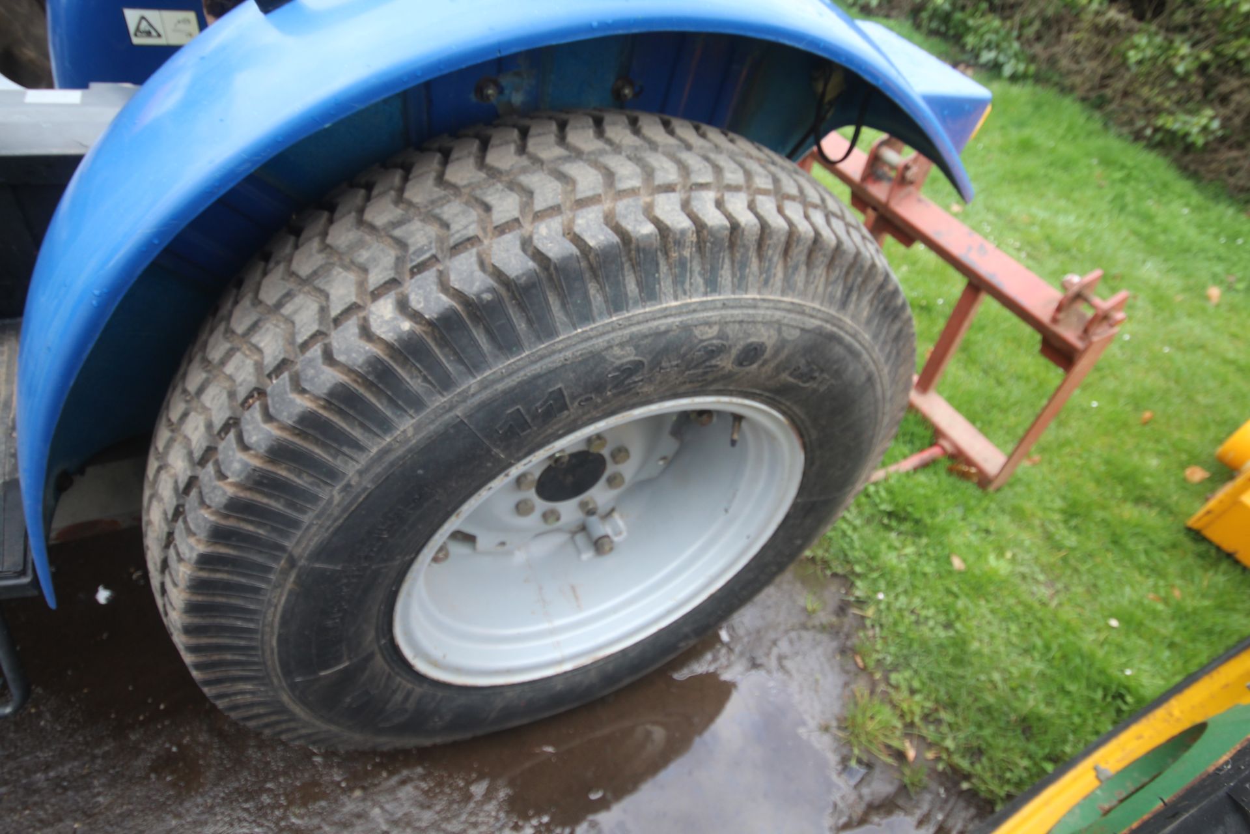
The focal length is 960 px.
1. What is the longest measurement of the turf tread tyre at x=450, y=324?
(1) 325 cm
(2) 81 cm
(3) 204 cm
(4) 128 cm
2
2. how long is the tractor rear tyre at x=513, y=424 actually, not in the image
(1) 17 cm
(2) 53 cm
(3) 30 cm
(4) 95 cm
4
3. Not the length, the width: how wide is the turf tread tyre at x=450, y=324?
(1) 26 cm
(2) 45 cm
1
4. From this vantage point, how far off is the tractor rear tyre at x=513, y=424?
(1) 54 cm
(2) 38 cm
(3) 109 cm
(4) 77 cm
3
